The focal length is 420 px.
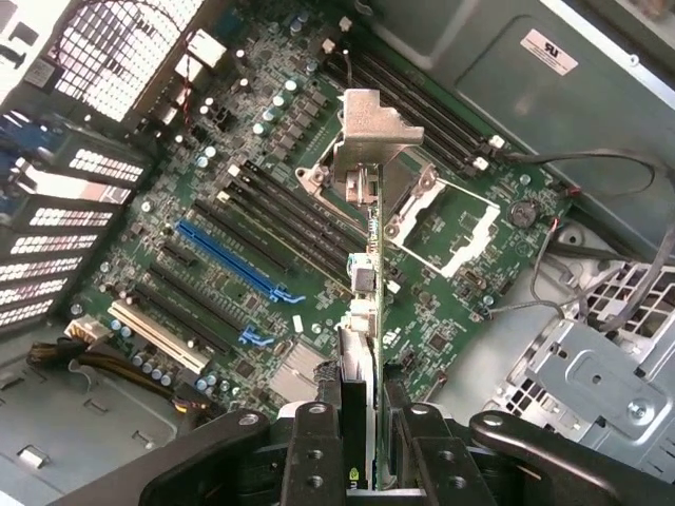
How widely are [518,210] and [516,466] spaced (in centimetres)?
26.8

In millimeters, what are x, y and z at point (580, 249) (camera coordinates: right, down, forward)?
(206, -8, 347)

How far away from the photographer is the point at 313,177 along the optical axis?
31.9 centimetres

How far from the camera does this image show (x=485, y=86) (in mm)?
288

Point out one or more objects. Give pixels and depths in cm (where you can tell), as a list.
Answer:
- gpu [365,316]
- motherboard [464,227]: 33.3 cm

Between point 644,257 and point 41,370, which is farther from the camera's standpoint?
point 644,257

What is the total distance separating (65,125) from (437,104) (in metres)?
0.25

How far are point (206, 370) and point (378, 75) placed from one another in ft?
0.89

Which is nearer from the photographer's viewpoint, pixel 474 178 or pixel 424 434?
pixel 424 434

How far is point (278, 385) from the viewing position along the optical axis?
0.33m

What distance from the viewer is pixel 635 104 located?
0.21m

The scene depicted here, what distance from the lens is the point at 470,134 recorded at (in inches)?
12.71

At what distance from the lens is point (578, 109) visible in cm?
24.3

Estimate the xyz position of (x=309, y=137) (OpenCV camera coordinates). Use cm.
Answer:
(-2.1, -9.4, 32.4)

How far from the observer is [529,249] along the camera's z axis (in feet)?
1.10

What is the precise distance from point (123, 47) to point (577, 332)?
1.065 feet

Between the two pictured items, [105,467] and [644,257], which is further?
[644,257]

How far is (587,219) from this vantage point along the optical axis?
0.35 meters
